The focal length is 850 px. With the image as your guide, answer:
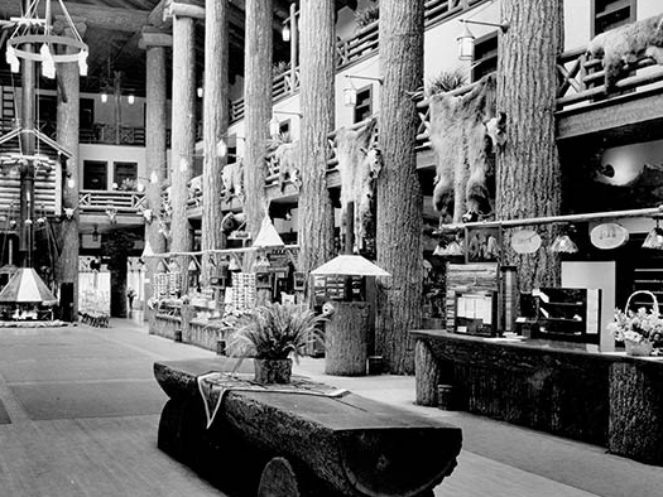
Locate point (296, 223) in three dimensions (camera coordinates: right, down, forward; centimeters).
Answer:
(-101, -70, 2409)

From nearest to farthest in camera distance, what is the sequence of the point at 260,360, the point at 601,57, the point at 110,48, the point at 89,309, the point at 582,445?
the point at 260,360
the point at 582,445
the point at 601,57
the point at 89,309
the point at 110,48

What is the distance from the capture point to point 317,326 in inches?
578

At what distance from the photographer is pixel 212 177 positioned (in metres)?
22.0

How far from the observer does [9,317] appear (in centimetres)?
2497

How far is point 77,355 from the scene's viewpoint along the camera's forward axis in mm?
16120

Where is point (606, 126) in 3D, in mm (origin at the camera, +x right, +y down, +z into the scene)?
(3197, -1419, 10091)

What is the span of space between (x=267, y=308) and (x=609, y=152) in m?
7.81

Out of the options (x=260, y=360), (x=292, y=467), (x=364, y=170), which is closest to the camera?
(x=292, y=467)

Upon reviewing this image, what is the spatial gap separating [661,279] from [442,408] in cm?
440

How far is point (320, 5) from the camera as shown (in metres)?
16.4

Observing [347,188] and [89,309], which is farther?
[89,309]

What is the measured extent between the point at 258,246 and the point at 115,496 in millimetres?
10438

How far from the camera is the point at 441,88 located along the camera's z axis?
13.9 m

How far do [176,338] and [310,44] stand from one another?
292 inches

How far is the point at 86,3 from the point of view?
3101 centimetres

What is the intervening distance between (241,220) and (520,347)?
13465 mm

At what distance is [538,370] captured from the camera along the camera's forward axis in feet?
28.2

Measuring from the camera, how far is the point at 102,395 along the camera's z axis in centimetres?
1081

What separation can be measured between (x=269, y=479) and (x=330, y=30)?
1253cm

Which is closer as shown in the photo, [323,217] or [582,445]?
[582,445]

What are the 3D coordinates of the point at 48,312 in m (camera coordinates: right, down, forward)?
(-8.63, 1.95, 25.44)

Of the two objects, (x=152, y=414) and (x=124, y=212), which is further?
(x=124, y=212)
